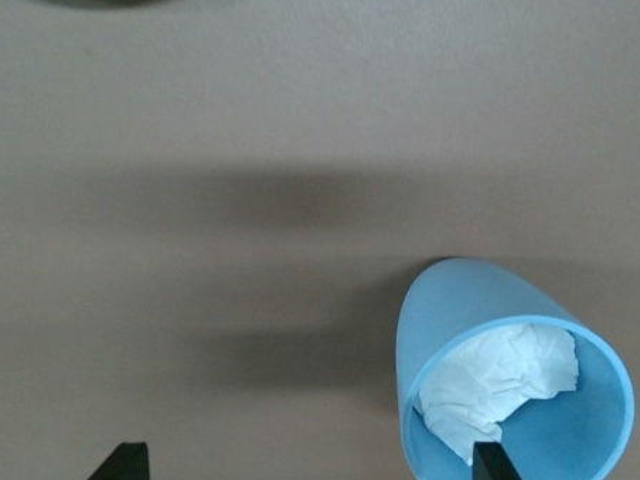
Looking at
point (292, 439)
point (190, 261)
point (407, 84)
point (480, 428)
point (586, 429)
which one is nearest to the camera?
point (586, 429)

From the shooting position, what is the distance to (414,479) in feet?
1.000

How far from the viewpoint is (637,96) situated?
24.8 centimetres

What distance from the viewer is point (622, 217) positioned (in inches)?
10.35

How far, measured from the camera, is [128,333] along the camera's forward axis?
0.286 metres

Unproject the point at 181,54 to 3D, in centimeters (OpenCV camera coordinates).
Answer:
(-6.2, -8.3, 25.0)

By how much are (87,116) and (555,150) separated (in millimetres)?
220

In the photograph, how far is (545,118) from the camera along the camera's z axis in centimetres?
25.2

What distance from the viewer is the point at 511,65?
246mm

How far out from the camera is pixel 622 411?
183mm

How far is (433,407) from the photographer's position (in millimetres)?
226

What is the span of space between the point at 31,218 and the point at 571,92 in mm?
263

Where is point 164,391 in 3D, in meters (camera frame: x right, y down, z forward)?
(-0.082, 0.081, 0.295)

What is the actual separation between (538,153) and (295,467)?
212mm

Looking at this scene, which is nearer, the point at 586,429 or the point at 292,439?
the point at 586,429

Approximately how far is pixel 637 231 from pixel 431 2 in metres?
0.151

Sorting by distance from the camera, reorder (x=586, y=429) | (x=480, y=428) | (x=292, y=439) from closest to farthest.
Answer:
(x=586, y=429), (x=480, y=428), (x=292, y=439)

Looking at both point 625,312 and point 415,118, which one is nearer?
point 415,118

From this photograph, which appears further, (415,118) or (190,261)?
(190,261)

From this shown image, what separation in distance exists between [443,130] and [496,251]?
6.6 centimetres

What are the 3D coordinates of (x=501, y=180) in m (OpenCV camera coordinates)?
(0.088, -0.029, 0.260)

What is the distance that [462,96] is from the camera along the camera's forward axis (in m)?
0.251

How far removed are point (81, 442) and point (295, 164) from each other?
194 millimetres
